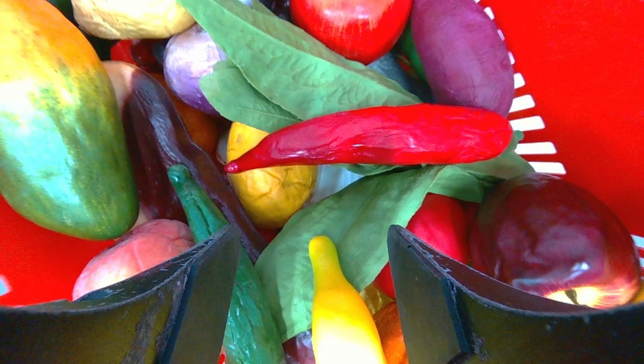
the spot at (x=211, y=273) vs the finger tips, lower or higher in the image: lower
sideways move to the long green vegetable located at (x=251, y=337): 3.2 centimeters to the left
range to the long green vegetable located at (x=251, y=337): 16.8 centimeters
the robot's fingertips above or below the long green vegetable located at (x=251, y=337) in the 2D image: above
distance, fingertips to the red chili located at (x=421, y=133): 7.1 centimeters
